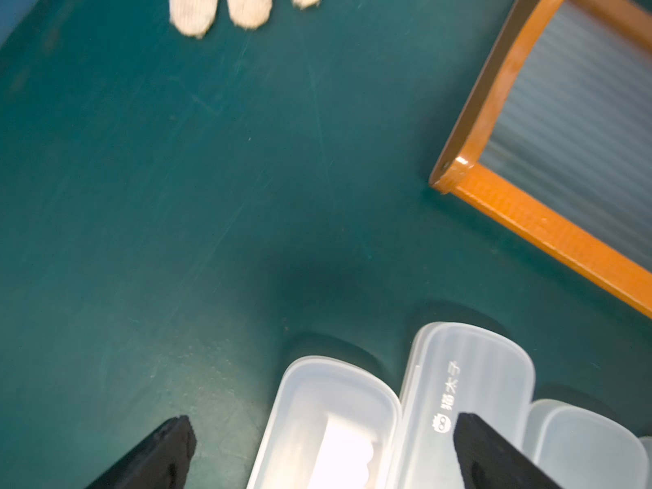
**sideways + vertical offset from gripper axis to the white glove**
Pointing the fingers straight at the white glove calls for a shift of 88 mm to the left and 145 mm up.

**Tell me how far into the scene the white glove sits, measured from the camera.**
The distance between the lens and the white glove is 182 mm.

